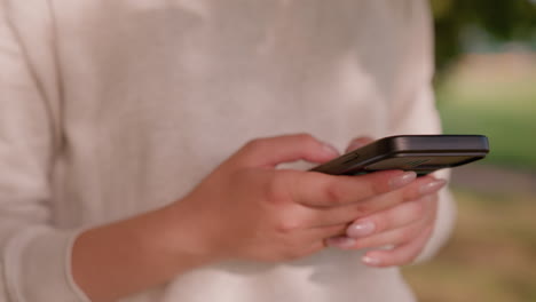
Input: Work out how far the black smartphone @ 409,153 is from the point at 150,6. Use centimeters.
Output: 25.5 cm.
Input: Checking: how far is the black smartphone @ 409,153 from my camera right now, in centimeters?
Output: 53.7 cm.
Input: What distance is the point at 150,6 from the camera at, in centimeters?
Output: 67.5 cm.
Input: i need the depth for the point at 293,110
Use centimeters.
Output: 71.1 cm.
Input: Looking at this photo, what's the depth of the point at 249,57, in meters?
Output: 0.696 m.
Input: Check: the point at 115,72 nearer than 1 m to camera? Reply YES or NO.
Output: YES.
